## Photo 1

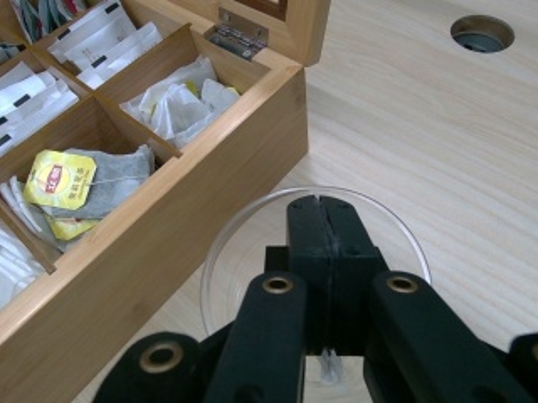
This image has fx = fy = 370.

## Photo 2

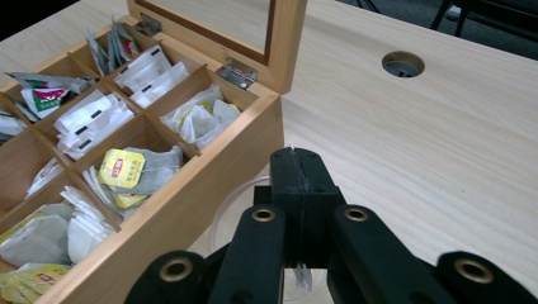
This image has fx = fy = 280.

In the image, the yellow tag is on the left.
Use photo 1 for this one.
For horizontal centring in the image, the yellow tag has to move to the right.
